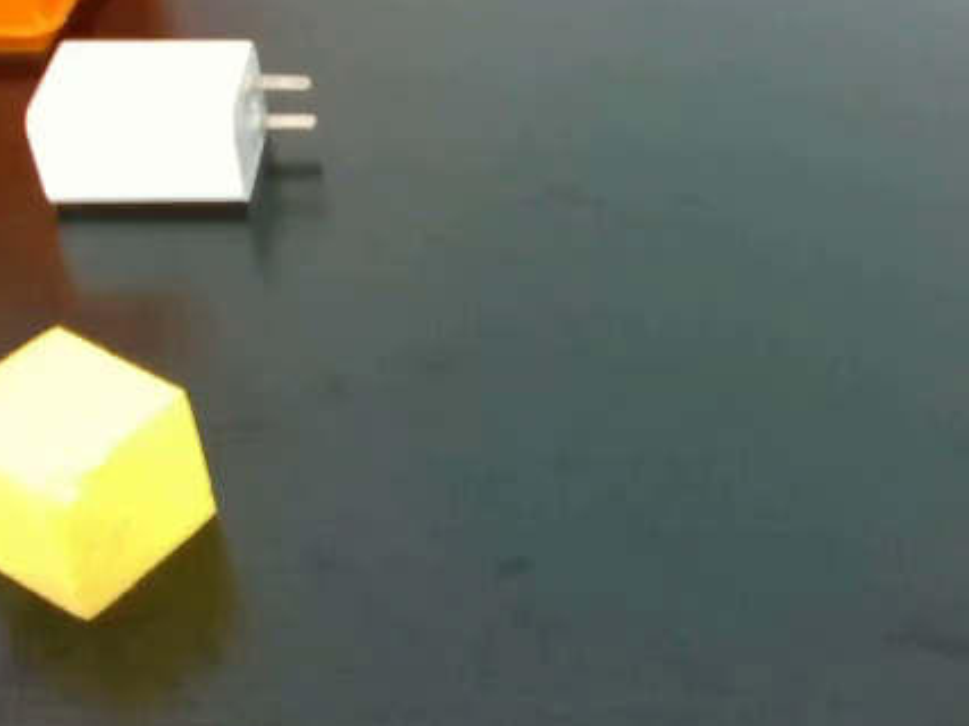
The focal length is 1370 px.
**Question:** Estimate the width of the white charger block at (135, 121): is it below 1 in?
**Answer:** No.

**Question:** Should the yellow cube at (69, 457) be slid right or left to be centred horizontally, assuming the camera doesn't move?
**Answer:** Right.

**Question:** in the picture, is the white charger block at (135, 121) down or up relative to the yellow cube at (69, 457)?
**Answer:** Up.

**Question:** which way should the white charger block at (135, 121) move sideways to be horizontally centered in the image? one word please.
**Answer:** Right.

